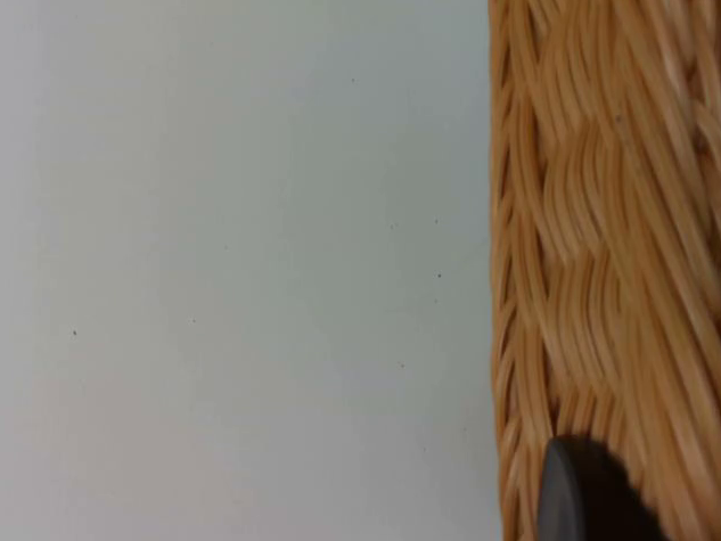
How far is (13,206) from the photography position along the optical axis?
221 mm

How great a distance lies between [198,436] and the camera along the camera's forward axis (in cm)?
23.4

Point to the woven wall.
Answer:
(611, 248)

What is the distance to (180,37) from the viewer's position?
0.249 m

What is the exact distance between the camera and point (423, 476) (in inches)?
10.32

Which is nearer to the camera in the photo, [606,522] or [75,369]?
[606,522]

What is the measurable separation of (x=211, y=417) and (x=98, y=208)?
0.079 meters

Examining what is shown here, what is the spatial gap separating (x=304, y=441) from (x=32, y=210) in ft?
0.388

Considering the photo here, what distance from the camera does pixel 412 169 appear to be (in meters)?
0.268

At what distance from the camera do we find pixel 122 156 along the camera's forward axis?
0.236 m

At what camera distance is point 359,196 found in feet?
0.856

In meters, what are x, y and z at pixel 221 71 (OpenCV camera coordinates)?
(-0.050, -0.071, 0.254)

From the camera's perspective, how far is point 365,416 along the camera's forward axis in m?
0.255

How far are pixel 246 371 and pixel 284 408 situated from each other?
19 millimetres

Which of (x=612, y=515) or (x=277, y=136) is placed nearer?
(x=612, y=515)

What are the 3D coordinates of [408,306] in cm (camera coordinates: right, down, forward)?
(1.8, 1.4, 26.4)

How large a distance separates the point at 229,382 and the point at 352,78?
4.73 inches
